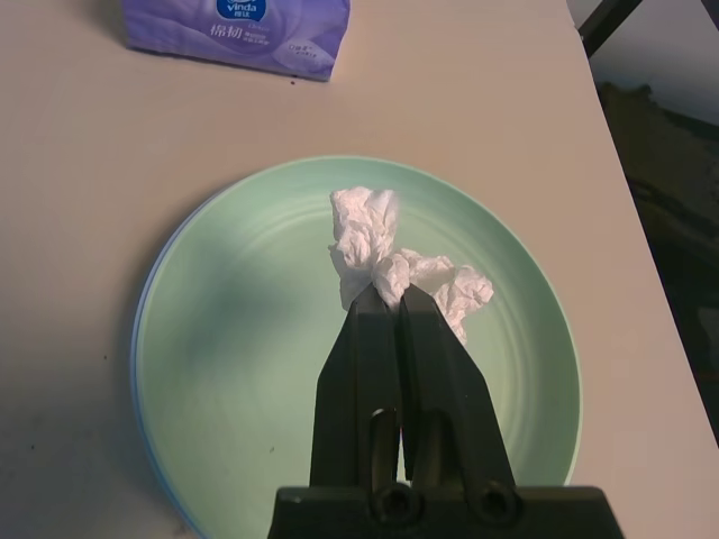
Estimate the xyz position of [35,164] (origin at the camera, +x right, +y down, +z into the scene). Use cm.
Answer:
(-15.6, -5.1, 21.4)

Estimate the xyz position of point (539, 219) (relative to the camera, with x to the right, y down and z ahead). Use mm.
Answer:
(132, -35, 313)

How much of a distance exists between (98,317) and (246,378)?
7.1cm

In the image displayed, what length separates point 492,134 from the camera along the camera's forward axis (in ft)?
1.10

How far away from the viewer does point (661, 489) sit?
24.9 cm

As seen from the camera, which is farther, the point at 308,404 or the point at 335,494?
the point at 308,404

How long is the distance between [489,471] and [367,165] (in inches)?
7.79

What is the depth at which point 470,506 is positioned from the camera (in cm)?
6.0

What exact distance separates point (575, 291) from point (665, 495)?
0.414 feet

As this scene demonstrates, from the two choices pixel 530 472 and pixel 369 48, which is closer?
pixel 530 472

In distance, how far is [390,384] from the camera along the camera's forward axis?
86mm

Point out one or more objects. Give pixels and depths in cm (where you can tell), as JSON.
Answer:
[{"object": "green plate", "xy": [247, 371], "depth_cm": 20.3}, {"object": "crumpled white tissue", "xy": [389, 252]}]

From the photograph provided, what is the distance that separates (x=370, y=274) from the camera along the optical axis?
5.08 inches

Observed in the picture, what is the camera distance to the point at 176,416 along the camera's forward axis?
181 millimetres

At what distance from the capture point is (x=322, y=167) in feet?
0.78

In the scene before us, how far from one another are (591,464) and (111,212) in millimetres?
287

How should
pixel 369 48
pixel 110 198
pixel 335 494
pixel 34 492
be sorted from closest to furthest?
pixel 335 494
pixel 34 492
pixel 110 198
pixel 369 48

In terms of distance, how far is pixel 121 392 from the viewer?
0.18 m
